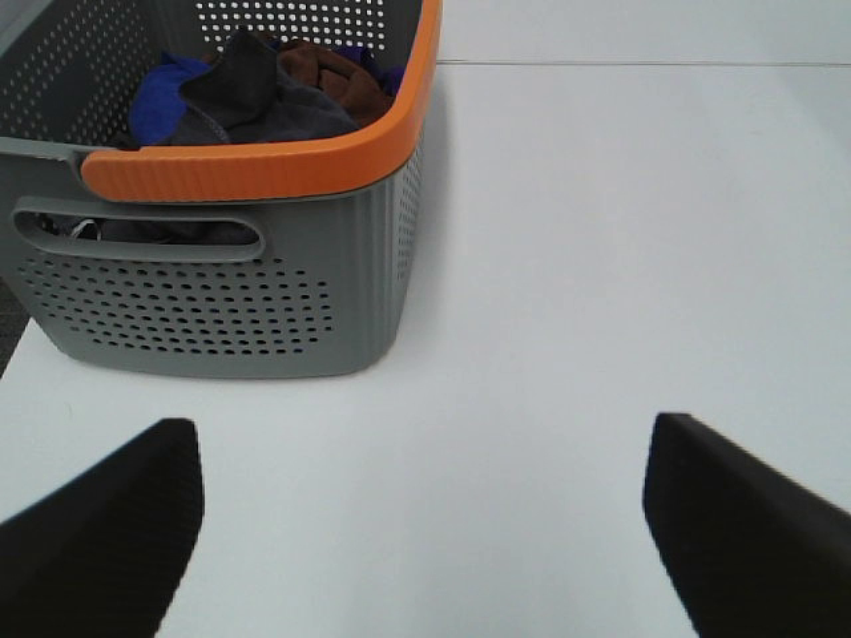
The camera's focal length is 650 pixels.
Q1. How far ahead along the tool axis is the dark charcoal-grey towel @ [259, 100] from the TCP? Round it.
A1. Around 39 cm to go.

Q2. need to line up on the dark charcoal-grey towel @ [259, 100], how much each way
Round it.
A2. 11 cm to the left and 3 cm up, then it's aligned.

